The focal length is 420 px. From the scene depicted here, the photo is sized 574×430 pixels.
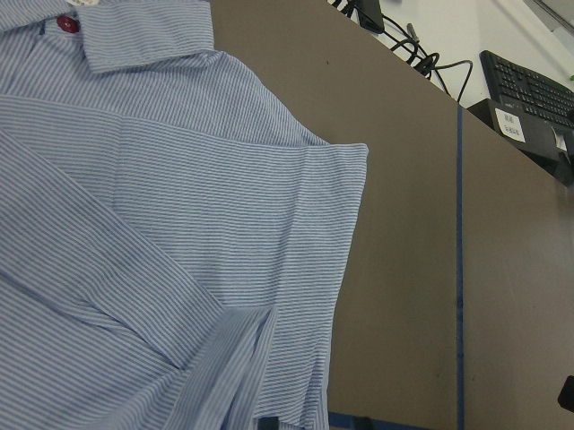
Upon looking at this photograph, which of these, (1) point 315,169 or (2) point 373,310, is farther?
(2) point 373,310

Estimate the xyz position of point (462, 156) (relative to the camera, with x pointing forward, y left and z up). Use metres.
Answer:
(0.524, -0.220, 0.077)

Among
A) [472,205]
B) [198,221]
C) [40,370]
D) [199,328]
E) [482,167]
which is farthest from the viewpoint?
[482,167]

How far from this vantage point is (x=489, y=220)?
521 mm

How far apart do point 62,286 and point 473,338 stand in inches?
15.42

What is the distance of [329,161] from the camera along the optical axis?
34.9 cm

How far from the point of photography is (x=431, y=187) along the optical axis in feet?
1.537

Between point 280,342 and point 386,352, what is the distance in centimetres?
11.7

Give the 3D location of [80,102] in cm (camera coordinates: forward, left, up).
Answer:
(26.6, 13.2, 7.4)

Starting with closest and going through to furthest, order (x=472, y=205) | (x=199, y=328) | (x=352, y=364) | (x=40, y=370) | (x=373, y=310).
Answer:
(x=40, y=370) → (x=199, y=328) → (x=352, y=364) → (x=373, y=310) → (x=472, y=205)

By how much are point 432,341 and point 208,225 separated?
250mm

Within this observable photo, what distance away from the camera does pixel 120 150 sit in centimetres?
27.4

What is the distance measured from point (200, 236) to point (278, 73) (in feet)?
0.580

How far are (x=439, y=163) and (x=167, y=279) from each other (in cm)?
35.4

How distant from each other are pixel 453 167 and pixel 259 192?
0.951ft

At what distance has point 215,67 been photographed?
335mm

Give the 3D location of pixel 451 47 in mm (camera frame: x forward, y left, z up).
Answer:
(811, -319, 332)

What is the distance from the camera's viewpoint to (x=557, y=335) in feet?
1.791

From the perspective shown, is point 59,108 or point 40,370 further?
point 59,108

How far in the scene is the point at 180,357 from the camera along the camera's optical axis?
25.7cm

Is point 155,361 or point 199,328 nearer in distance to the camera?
point 155,361

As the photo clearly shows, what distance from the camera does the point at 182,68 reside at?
1.054 feet

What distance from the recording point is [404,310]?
0.391 metres
